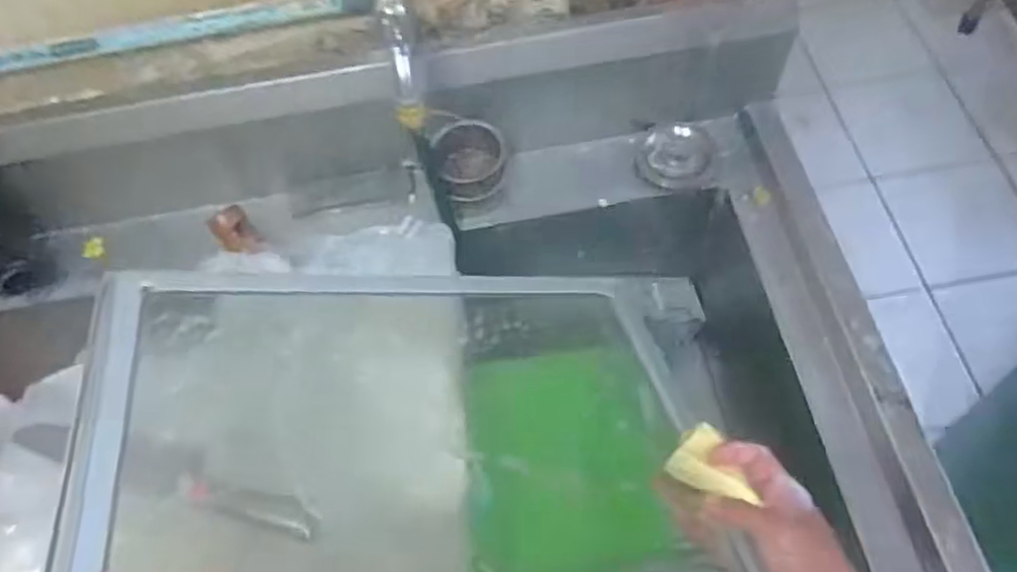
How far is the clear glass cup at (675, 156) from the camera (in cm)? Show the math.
Endpoints: (635, 156), (715, 156)
Physical size ~ 8.4 cm
Apparent size = 715 - 635 = 80 px
Focal length ~ 720 px
Distance = focal length * physical size / apparent size = 720 * 8.4 / 80 = 75.6 cm
